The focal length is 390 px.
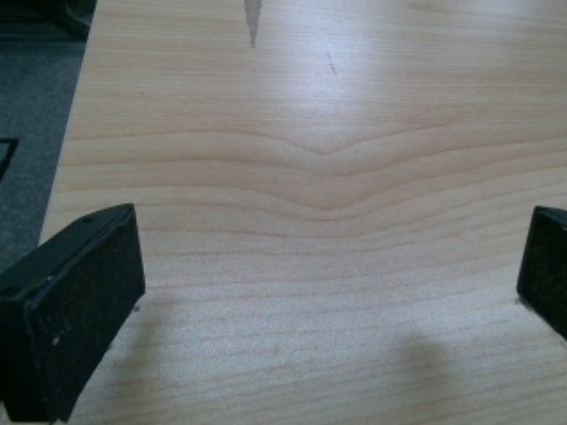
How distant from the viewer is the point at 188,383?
3.85 inches

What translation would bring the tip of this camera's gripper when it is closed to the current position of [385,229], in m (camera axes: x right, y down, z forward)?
(0.022, 0.004, 0.017)

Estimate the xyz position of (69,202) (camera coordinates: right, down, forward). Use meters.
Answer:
(-0.068, -0.003, 0.124)

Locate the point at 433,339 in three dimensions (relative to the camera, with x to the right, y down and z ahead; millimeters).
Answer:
(43, 37, 110)

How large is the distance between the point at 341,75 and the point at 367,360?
122mm

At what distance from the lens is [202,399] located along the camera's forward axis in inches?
3.78

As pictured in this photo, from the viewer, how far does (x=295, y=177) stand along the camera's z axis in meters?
0.137

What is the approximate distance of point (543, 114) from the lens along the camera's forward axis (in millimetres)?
171

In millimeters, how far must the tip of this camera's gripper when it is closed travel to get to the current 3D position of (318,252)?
15

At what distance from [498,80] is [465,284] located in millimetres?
115

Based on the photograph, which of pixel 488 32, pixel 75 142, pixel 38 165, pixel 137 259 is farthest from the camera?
pixel 38 165

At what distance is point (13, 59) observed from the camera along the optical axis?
4.267ft

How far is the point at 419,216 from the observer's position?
0.437 ft

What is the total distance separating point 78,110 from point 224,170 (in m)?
0.062

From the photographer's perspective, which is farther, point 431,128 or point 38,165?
point 38,165

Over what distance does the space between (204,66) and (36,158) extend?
112.3 centimetres

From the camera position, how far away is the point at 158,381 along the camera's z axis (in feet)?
0.320

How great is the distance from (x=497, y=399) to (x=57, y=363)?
0.347ft

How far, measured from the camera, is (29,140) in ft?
3.646

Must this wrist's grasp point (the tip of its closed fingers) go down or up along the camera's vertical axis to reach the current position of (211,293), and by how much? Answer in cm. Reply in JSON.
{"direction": "down", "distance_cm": 2.1}

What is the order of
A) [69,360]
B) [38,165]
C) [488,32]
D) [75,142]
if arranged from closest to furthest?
[69,360] < [75,142] < [488,32] < [38,165]

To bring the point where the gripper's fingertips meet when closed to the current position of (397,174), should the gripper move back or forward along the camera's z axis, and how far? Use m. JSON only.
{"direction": "forward", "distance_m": 0.031}

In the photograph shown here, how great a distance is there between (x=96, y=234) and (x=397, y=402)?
8.4cm

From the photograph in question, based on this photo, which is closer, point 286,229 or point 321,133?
point 286,229

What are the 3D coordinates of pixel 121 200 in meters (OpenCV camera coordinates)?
(-0.052, -0.004, 0.125)

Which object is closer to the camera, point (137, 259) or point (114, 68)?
point (137, 259)

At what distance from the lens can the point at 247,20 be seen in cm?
18.7
